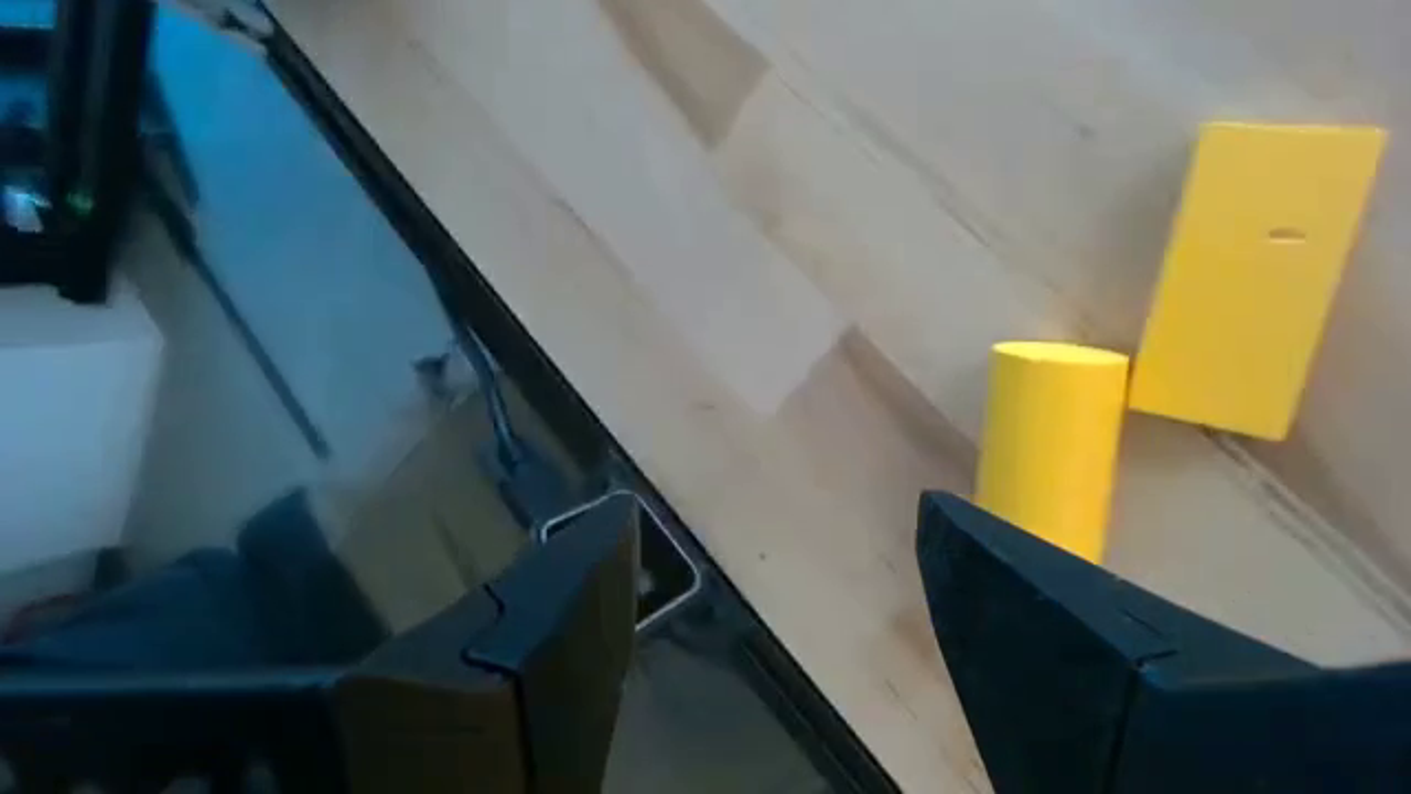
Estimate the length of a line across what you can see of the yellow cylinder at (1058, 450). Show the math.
True span ~ 2.9 cm
Opposite edges: (983, 440), (1116, 458)
Span in pixels = sqrt((1116 - 983)**2 + (458 - 440)**2) = 134 px
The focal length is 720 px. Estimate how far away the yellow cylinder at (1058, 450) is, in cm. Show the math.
Distance = focal length * true span / span in pixels = 720 * 2.9 / 134 = 15.6 cm
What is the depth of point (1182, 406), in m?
0.152
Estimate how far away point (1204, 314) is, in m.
0.147
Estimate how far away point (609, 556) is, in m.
0.084
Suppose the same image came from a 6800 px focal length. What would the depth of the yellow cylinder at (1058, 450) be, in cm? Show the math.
Distance = focal length * true span / span in pixels = 6800 * 2.9 / 134 = 147.2 cm
